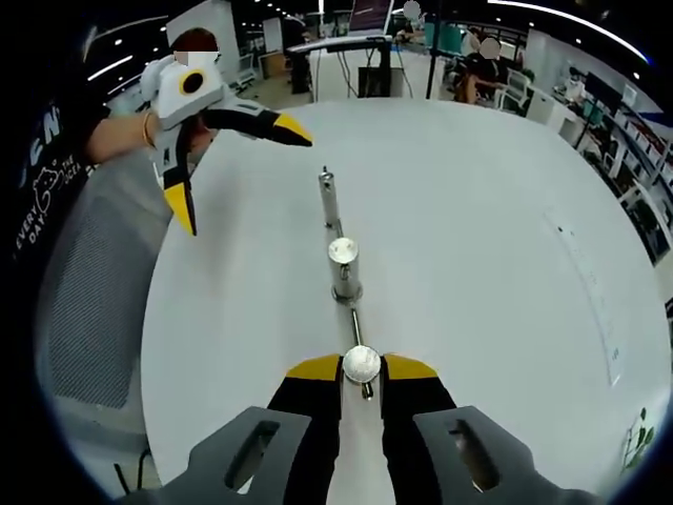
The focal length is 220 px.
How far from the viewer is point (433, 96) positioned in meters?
1.512

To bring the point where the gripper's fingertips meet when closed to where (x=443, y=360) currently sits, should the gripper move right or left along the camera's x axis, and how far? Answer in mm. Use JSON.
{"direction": "right", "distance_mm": 71}

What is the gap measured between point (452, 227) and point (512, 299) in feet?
0.334

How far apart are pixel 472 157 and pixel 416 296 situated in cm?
27.9

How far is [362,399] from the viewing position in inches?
5.61

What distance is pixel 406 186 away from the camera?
263mm

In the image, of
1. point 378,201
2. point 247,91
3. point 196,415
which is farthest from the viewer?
point 247,91

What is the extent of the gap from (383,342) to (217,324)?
151mm

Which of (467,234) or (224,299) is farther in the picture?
(467,234)

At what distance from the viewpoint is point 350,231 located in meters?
0.226

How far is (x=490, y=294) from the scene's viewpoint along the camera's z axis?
0.182m

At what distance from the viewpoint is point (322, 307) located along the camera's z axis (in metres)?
0.184

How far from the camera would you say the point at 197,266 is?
210mm

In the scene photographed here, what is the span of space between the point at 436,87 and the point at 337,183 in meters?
2.001

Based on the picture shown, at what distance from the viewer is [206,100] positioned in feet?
0.487

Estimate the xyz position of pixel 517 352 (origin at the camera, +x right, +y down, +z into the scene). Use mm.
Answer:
(154, 88, 148)

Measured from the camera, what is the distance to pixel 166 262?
0.705 ft

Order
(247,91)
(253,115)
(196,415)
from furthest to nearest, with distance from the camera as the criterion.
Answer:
(247,91) > (253,115) > (196,415)

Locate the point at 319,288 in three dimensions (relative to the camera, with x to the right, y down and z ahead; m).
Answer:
(-0.027, 0.028, 0.193)

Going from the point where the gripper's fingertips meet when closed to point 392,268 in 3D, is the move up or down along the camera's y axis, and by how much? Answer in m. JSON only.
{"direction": "up", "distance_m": 0.051}

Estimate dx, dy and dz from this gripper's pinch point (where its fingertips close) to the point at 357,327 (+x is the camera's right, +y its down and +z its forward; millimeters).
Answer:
(1, -6, 44)

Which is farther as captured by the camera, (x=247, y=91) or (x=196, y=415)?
(x=247, y=91)

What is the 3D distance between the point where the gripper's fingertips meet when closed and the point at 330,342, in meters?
0.047

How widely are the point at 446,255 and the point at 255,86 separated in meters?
5.300

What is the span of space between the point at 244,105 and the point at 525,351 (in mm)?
378

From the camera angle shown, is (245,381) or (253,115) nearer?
(245,381)

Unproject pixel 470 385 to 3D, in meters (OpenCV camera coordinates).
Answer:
(0.098, 0.104, 0.140)
